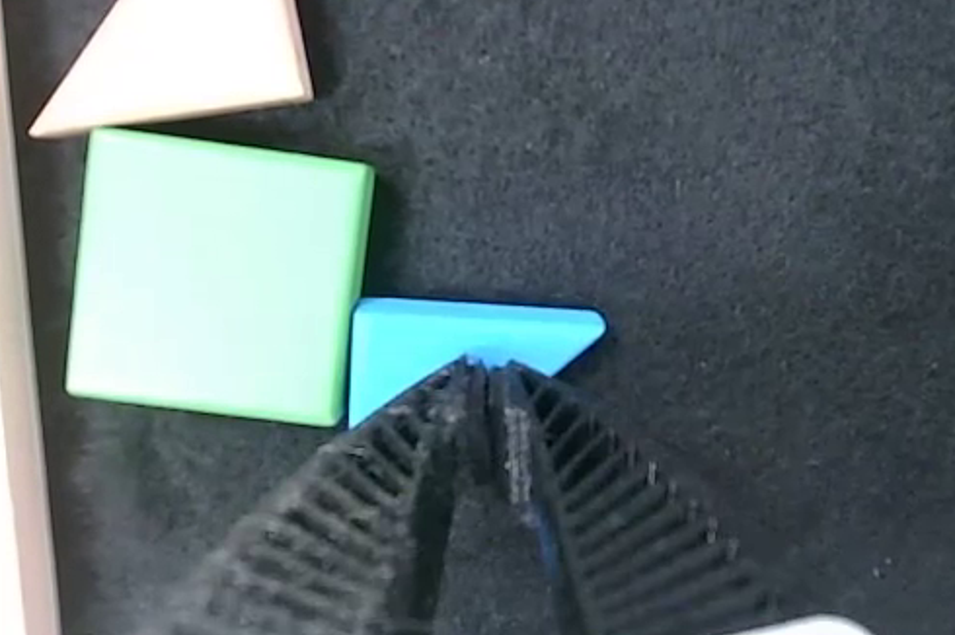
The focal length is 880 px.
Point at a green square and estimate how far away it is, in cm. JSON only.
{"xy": [219, 252], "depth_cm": 11.8}
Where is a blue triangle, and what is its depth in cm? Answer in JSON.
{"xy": [404, 339], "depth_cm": 12.2}
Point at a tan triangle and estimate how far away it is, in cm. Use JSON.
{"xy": [201, 37], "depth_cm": 11.8}
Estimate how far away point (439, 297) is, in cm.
13.0
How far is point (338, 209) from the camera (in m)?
0.118
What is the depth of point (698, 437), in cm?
13.5
